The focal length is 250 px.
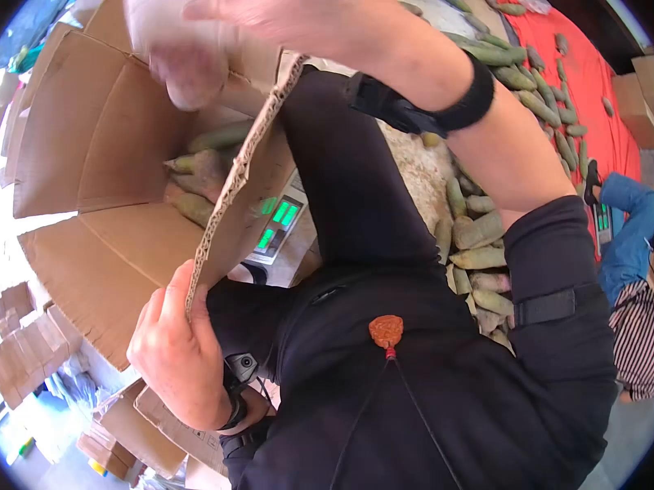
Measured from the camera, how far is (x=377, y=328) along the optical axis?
23.9cm

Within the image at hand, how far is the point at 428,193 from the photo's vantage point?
0.710 metres

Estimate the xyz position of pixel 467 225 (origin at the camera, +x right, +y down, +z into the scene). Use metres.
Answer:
(0.396, -0.054, 0.631)

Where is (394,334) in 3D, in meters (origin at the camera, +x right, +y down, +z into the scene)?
(0.066, 0.087, 0.227)

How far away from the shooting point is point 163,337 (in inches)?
5.23

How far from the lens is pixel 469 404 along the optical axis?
0.415 ft

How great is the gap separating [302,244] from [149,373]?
1.957 feet

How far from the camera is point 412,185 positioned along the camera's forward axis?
2.296ft

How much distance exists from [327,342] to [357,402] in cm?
10.8

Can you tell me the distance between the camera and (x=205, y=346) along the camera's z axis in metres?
0.163

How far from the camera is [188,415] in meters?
0.143

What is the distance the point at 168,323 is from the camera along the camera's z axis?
14.0 centimetres

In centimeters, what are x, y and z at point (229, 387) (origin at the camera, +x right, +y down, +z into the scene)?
(-10.4, 15.2, 22.3)

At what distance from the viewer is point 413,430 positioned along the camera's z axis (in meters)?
0.130
